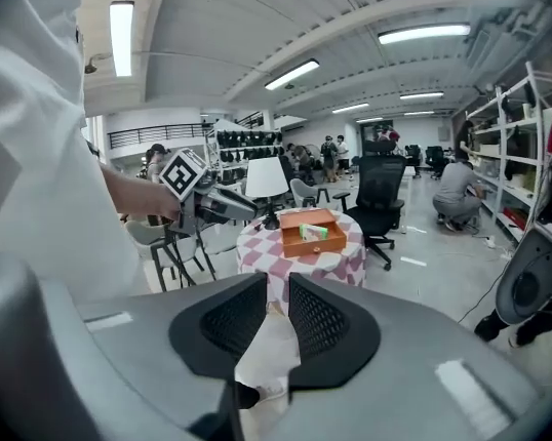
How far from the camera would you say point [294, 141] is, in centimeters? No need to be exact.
It's roughly 534 centimeters from the lens.

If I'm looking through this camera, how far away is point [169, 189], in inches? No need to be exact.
The depth is 10 inches.

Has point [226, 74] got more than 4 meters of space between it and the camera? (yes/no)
no

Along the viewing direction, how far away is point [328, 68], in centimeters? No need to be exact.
Its depth is about 216 centimeters.

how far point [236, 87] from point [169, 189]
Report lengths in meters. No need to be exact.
I'd say 3.73 meters.

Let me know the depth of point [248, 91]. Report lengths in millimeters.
Roughly 2971 millimeters.

